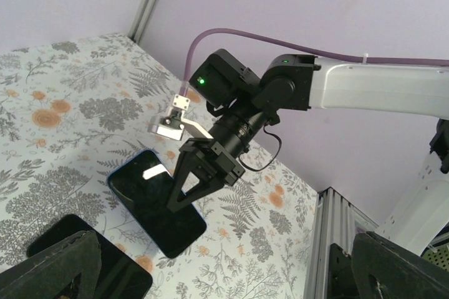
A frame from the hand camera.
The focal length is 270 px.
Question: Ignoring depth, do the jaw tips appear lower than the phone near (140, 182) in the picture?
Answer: yes

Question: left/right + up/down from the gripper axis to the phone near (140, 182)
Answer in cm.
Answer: left by 10.8; down by 11.1

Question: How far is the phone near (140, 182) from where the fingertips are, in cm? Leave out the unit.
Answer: 26.8

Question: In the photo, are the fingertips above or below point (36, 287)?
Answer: above

